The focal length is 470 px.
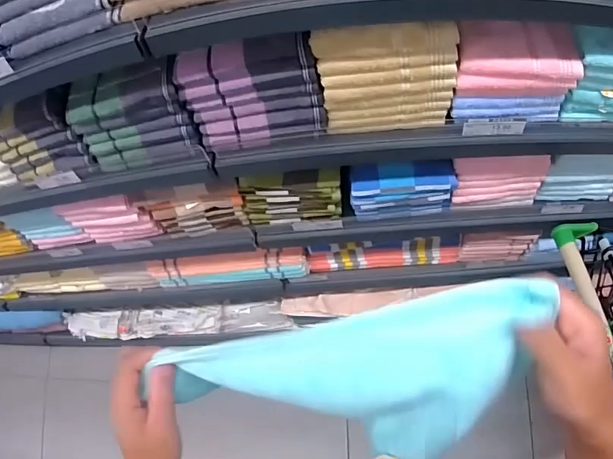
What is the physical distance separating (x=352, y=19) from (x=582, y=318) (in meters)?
0.441

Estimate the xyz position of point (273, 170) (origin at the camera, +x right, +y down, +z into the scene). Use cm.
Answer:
(-5.8, -10.5, 82.1)

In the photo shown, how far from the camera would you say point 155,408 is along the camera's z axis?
343 mm

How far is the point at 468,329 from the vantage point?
25.5 centimetres

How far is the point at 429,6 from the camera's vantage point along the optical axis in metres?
0.518

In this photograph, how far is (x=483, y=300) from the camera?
24.9 cm

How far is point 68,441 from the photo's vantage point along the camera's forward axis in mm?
1651

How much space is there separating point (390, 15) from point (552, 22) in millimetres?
258

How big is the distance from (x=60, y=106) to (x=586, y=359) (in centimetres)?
74.9

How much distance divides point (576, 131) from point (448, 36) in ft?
1.118

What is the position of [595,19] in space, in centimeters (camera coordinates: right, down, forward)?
(42.3, -32.3, 54.8)

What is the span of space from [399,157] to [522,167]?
0.242 metres

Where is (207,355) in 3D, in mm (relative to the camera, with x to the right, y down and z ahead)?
(-72, 90, 326)

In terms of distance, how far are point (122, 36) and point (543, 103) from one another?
618 millimetres

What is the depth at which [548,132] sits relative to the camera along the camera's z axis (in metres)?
0.701

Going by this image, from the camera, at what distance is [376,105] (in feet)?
2.193

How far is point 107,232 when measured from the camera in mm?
1013

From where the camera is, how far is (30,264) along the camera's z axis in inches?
47.06
